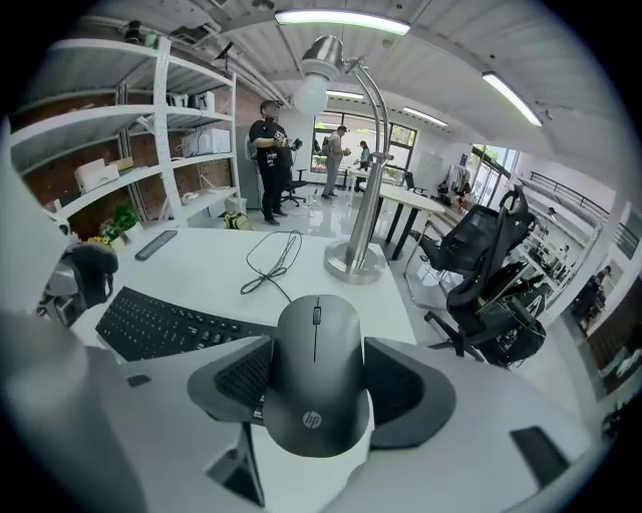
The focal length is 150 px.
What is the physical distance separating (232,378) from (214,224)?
2167mm

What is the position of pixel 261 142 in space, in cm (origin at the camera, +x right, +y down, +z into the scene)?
(-61.7, -127.5, 132.4)

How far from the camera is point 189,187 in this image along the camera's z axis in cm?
140.9

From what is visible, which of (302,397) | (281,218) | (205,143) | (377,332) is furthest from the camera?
(281,218)

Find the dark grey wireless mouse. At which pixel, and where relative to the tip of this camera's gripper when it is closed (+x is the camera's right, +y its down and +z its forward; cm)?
(313,341), offset (0.4, -0.4, -1.9)

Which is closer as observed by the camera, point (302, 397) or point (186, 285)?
point (302, 397)

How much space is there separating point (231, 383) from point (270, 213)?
2300 mm

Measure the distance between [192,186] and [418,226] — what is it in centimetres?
384.8

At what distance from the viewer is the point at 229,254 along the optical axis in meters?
0.365

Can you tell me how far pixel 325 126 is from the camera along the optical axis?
3.612 m

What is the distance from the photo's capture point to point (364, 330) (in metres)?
0.238

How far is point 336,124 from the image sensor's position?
3588mm

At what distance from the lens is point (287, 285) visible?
304mm

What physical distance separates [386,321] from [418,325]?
1.131 m

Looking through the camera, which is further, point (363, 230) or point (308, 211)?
point (308, 211)

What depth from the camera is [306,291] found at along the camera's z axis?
0.296 meters

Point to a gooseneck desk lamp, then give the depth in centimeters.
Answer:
(354, 262), 32.9 centimeters

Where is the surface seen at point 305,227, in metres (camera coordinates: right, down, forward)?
(-0.201, -0.501, 2.216)

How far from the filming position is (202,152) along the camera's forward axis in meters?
1.041
